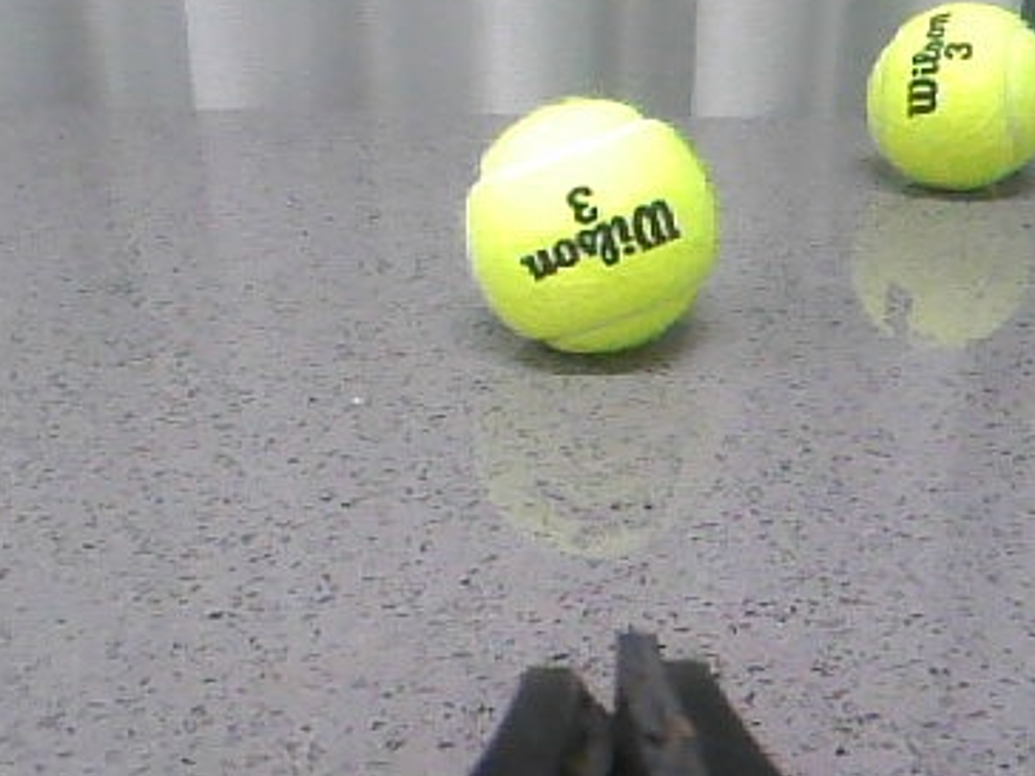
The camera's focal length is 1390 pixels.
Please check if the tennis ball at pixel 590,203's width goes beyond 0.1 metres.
no

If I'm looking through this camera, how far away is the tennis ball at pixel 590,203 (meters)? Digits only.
0.352

